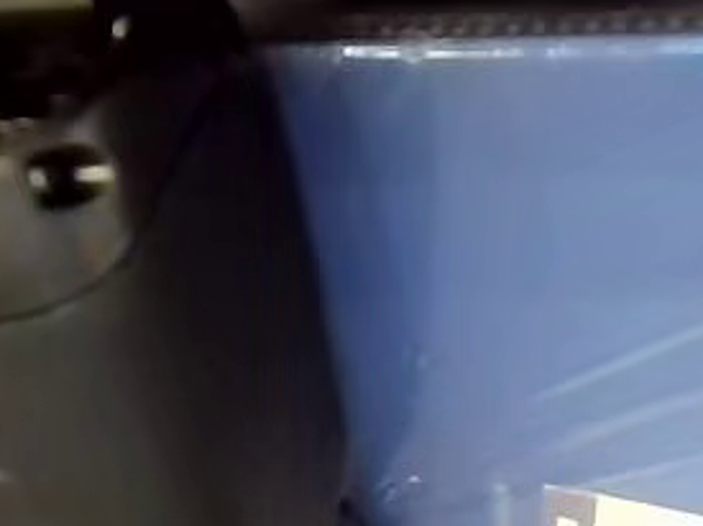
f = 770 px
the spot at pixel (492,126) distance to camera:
0.061 m
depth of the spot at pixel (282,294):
0.069 m
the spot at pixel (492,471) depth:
0.086 m
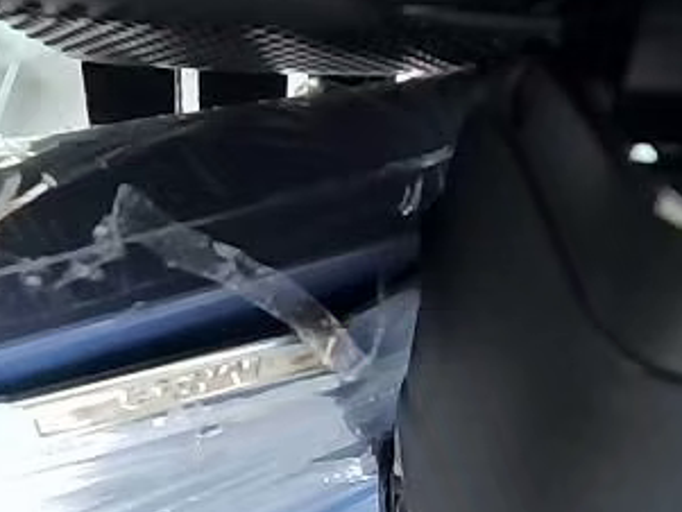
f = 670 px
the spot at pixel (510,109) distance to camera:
0.057 m
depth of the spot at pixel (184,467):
0.086 m
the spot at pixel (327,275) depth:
0.075 m
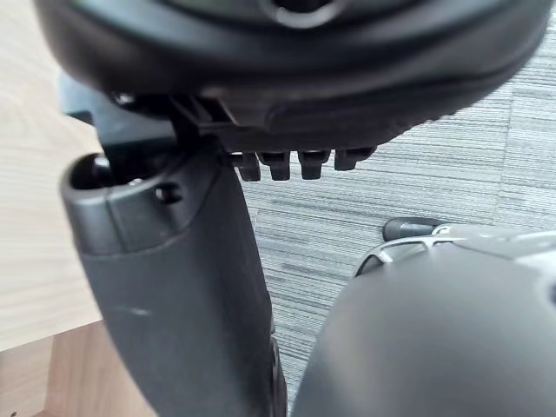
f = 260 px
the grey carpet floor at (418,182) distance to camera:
0.540 m
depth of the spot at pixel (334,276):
0.578 m
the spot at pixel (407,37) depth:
0.039 m
